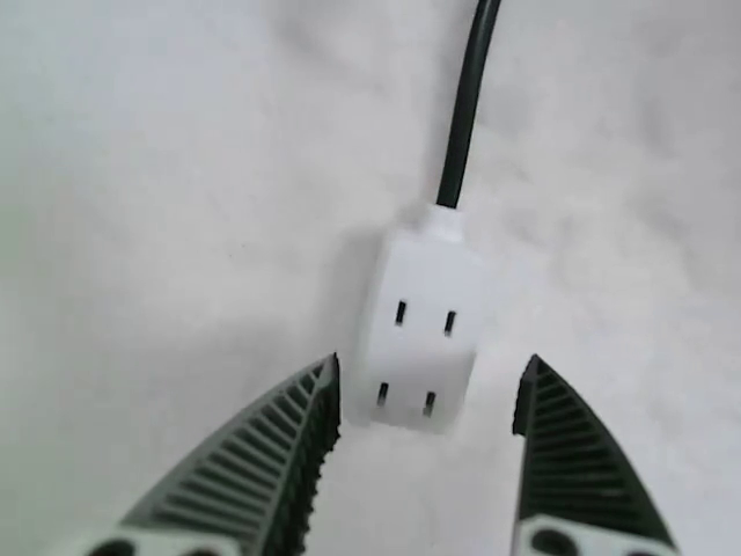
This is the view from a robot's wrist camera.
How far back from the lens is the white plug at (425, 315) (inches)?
Looks like 5.3 inches.
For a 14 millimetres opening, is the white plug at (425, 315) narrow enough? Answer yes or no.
no
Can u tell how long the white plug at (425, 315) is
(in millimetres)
About 59 millimetres.
